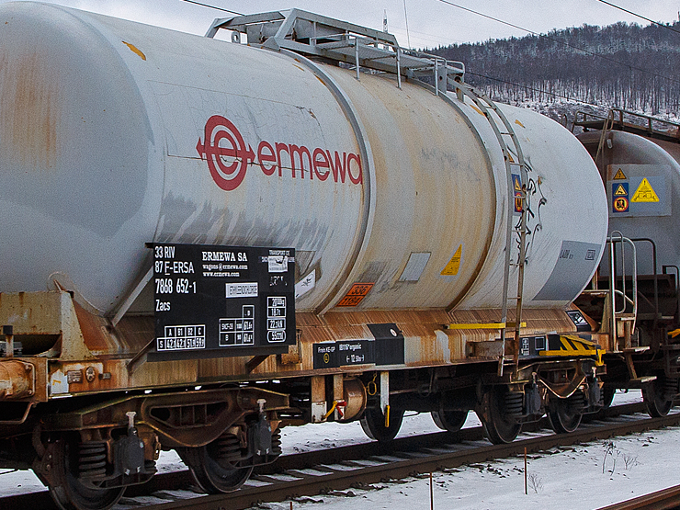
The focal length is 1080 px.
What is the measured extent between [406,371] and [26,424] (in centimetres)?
487

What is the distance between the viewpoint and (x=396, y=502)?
10143 mm

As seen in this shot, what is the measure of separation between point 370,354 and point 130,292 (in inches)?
121

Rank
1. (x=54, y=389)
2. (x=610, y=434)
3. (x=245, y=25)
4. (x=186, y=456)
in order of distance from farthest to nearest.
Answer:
1. (x=610, y=434)
2. (x=245, y=25)
3. (x=186, y=456)
4. (x=54, y=389)

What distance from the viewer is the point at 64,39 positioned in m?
8.10

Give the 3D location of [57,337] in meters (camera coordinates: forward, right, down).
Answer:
(7.84, -2.08, 0.61)

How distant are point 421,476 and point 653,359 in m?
6.73

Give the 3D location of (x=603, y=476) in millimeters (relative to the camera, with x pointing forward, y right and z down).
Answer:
(11783, 2839, 2394)

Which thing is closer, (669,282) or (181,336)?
(181,336)

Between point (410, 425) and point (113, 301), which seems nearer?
point (113, 301)

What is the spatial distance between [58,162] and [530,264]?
6.45 meters

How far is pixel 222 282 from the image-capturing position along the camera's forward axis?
8.62m

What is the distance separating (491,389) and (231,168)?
6210 millimetres

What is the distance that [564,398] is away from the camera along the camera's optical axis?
14.4 meters

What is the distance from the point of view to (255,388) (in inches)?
385

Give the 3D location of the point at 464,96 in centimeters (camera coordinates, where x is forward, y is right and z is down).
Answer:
(1292, 147, -189)

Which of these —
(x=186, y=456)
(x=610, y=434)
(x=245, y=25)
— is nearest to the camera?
(x=186, y=456)

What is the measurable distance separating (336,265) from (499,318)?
3423mm

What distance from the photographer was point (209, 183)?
27.9 ft

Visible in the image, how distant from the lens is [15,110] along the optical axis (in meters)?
8.14

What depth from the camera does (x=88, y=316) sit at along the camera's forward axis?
26.4 ft

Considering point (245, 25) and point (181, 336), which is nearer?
point (181, 336)

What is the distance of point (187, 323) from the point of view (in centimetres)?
836
